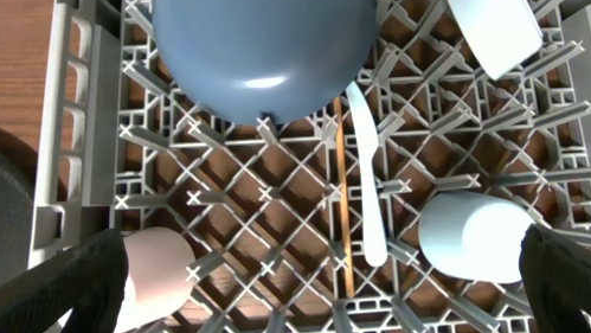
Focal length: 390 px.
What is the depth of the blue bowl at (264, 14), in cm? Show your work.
Actual span ≈ 18.2 cm
Edges: (153, 15), (376, 15)
Span in the image = 376 - 153 = 223 px
Distance from the camera = focal length × actual span / span in the image = 390 × 18.2 / 223 = 31.8 cm
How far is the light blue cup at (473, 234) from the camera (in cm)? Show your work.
Actual span ≈ 6.5 cm
Edges: (463, 278), (483, 193)
Span in the image = √((483 - 463)² + (278 - 193)²) = 87 px
Distance from the camera = focal length × actual span / span in the image = 390 × 6.5 / 87 = 29.1 cm
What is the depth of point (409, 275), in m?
0.353
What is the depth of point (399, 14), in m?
0.405
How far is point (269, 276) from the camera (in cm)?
35.9
